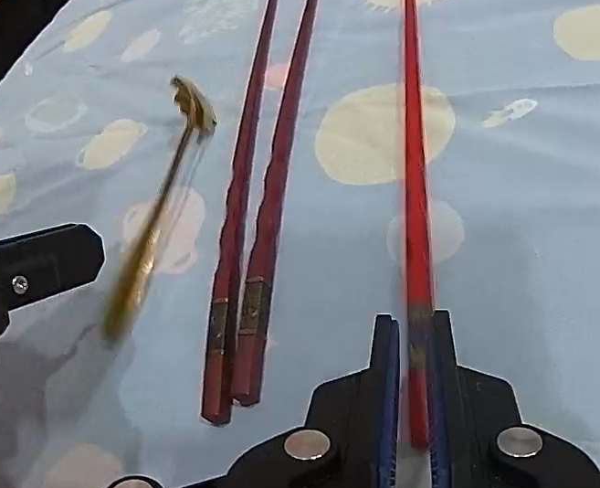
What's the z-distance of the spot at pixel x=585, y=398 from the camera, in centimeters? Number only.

12.4

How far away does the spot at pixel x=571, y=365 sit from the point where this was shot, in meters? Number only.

0.130

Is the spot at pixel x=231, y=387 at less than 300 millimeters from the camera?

yes

